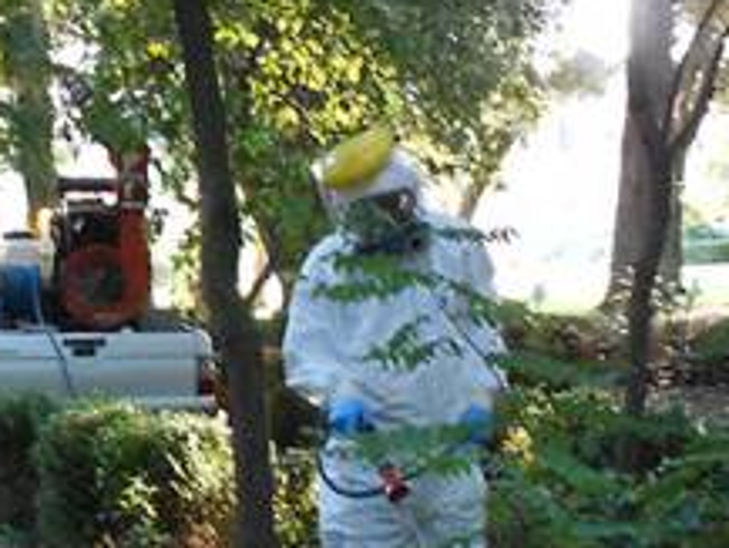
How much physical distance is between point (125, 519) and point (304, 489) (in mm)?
1250

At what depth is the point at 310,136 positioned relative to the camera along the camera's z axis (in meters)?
8.00

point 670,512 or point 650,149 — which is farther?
point 650,149

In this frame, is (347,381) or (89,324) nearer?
(347,381)

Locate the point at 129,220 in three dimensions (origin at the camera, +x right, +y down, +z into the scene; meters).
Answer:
(-1.80, -0.41, 14.09)

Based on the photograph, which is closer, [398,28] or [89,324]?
[398,28]

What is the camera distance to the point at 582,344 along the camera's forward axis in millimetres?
13593

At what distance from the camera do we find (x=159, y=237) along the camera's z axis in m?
7.65

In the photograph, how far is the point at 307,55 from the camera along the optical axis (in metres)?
7.74

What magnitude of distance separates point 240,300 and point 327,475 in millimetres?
1944

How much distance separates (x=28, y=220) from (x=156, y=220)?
8.48 meters

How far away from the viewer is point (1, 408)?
9835 mm

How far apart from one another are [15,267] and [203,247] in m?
7.79

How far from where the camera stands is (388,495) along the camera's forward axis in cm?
478

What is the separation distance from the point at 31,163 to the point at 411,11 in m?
4.14

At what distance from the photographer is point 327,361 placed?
4897 mm

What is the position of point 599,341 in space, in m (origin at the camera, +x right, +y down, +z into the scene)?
(1.80, 0.52, 14.10)

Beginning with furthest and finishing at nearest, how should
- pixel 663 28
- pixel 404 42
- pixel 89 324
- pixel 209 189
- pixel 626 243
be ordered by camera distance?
pixel 626 243, pixel 89 324, pixel 663 28, pixel 404 42, pixel 209 189

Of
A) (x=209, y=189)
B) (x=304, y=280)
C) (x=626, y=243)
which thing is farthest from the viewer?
(x=626, y=243)

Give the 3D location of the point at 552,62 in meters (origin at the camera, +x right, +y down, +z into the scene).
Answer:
(2.56, -2.87, 25.17)

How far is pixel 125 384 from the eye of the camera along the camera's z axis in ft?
44.0

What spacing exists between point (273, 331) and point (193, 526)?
9.02 metres

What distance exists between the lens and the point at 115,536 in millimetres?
8546
